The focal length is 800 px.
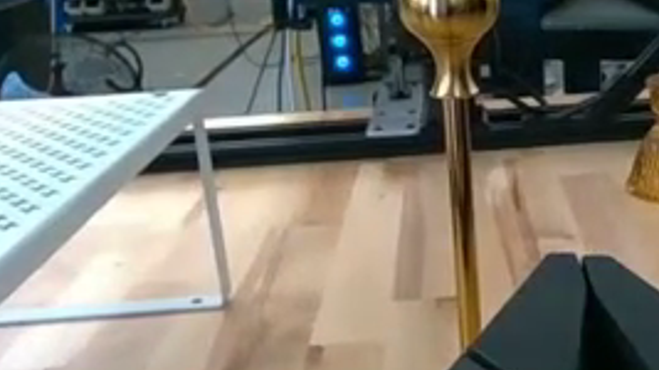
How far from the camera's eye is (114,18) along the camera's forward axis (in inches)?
163.01

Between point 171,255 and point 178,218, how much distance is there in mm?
69

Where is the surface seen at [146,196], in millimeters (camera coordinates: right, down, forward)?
(-156, 9, 761)

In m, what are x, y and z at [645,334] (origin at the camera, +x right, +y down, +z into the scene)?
(0.031, 0.015, 0.076)

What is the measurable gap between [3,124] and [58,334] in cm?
14.6

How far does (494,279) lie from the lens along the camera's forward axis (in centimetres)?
53.6

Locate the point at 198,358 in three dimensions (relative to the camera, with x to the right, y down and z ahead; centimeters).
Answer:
(-7.3, 10.2, 50.3)

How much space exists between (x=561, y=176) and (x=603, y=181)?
0.039 metres

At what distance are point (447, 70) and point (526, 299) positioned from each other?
4.35 inches

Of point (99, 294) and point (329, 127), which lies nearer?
point (99, 294)

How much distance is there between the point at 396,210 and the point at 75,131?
288 mm

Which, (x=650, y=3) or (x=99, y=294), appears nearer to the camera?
(x=99, y=294)

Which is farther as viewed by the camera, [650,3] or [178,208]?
[650,3]

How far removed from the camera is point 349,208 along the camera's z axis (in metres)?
0.678

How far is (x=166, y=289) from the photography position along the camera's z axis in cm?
59.0

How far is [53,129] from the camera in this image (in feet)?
1.509

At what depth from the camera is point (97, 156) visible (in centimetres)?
40.1

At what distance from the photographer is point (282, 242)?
0.632 metres

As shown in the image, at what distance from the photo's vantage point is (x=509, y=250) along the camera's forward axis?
22.45 inches

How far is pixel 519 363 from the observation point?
71mm

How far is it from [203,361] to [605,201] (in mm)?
337
